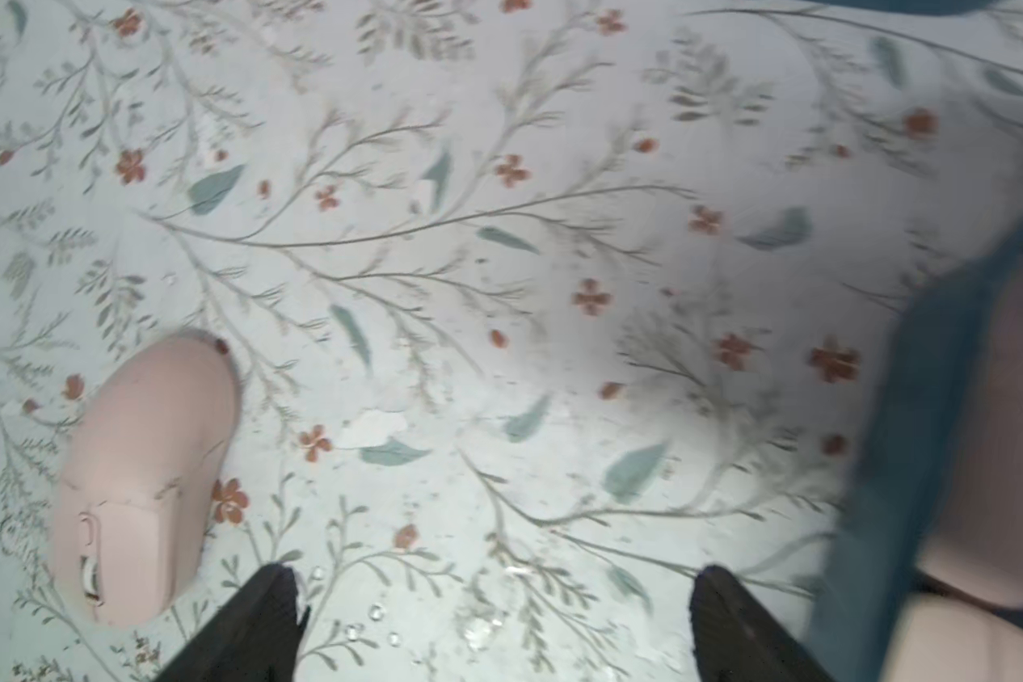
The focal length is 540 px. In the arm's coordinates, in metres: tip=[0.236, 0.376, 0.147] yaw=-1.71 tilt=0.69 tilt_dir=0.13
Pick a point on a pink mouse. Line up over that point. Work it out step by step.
Pink mouse: pixel (157, 424)
Where the gripper would land: (565, 497)
Error right in the image ≈ -0.159 m
Error up in the image ≈ 0.025 m
Image right, in the arm's axes = (cos(yaw), sin(yaw)) = (cos(-1.71), sin(-1.71)) = (-0.139, -0.990)
Image up, in the arm's axes = (-sin(yaw), cos(yaw)) = (0.990, -0.139)
Move = error right · image right + error up · image up = -0.159 · (-0.139, -0.990) + 0.025 · (0.990, -0.139) = (0.047, 0.154) m
Target = tip + move = (0.236, 0.376) + (0.047, 0.154) = (0.283, 0.530) m
Length of the move = √(0.047² + 0.154²) = 0.161 m
Lined up before moving (within 0.02 m)? 0.161 ≥ 0.02, so no
